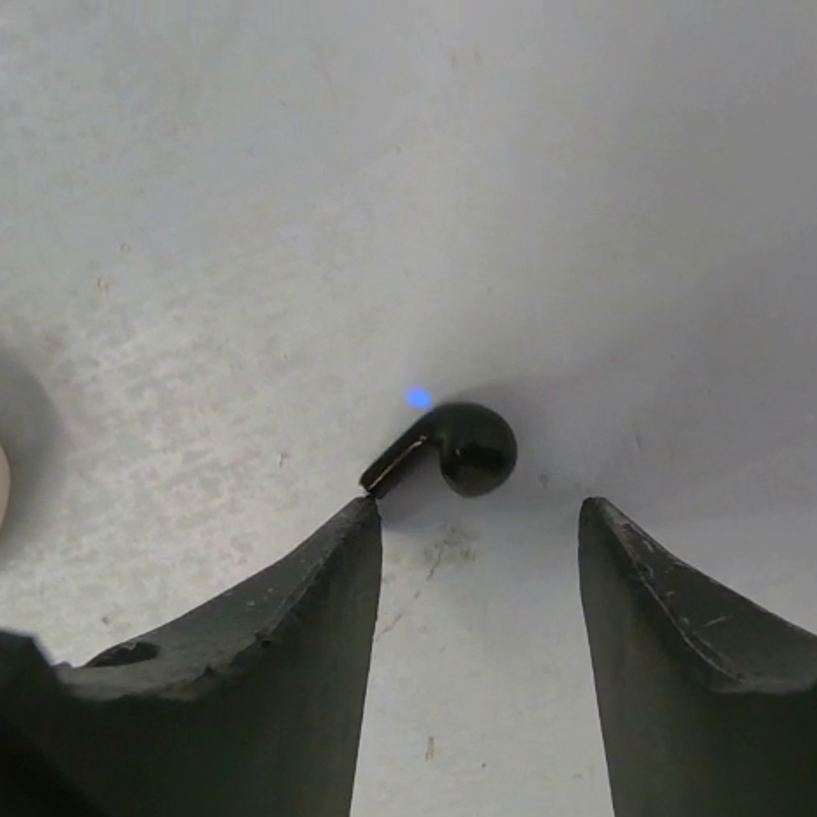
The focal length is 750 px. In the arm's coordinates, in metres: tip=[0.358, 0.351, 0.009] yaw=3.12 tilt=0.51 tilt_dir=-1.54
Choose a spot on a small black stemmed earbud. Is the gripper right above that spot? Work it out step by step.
Small black stemmed earbud: at (459, 428)
Spot straight below the gripper: (475, 505)
Error right in the picture ≈ -0.002 m
Error up in the picture ≈ 0.019 m
Picture right, in the arm's axes = (cos(yaw), sin(yaw)) = (cos(3.12), sin(3.12)) = (-1.000, 0.022)
Picture up, in the arm's axes = (-sin(yaw), cos(yaw)) = (-0.022, -1.000)
Move = error right * picture right + error up * picture up = -0.002 * (-1.000, 0.022) + 0.019 * (-0.022, -1.000) = (0.002, -0.019) m
Target = tip + move = (0.358, 0.351) + (0.002, -0.019) = (0.360, 0.332) m
Distance to move = sqrt(0.002^2 + (-0.019)^2) = 0.019 m
Lined up (within 0.02 m)? 0.019 < 0.02, so yes
